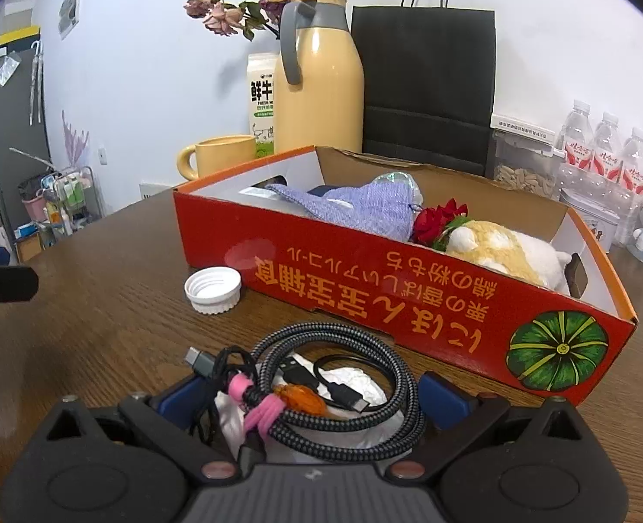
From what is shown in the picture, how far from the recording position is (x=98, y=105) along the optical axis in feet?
3.736

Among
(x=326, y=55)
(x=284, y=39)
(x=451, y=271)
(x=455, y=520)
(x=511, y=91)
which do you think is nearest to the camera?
(x=455, y=520)

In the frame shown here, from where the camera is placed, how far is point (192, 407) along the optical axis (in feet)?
0.326

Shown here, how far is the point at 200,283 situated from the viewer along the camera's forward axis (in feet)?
0.732

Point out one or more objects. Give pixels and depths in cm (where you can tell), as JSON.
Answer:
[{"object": "red box", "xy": [401, 298], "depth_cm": 17.3}, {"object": "grey-and-black braided cable", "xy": [344, 437]}, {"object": "white cap", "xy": [213, 288], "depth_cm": 22.0}]

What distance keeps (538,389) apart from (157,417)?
19.2 centimetres

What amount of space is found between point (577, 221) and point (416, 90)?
336 mm

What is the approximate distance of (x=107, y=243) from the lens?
0.326 meters

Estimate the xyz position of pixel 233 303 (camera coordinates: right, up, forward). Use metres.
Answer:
(-0.062, -0.029, 0.221)

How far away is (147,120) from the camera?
998mm

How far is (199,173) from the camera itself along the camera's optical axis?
46.7 cm

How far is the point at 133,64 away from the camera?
90.9 centimetres

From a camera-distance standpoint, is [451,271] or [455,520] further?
[451,271]

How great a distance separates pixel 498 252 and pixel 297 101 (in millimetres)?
341

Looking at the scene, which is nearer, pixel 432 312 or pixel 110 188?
pixel 432 312

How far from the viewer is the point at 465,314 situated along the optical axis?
156 mm

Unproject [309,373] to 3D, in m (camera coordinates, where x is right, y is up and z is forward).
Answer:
(-0.006, -0.051, 0.141)

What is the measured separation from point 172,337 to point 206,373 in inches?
3.76
